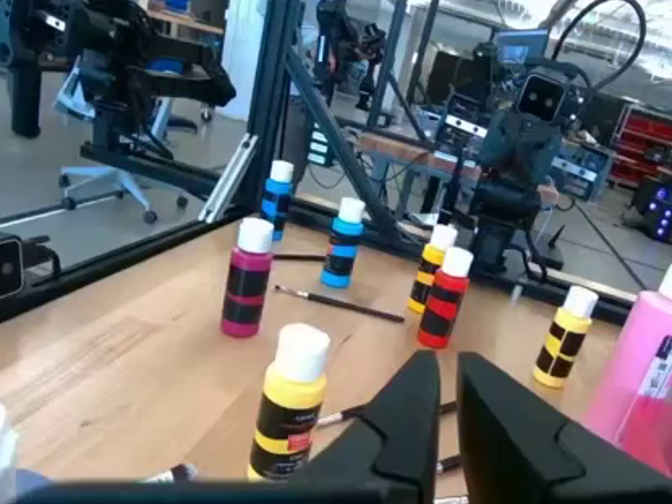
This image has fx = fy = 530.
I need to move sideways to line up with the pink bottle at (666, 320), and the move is eighteen centimetres right.
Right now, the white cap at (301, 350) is eighteen centimetres from the gripper tips.
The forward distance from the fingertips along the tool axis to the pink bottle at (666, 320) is twenty-five centimetres.
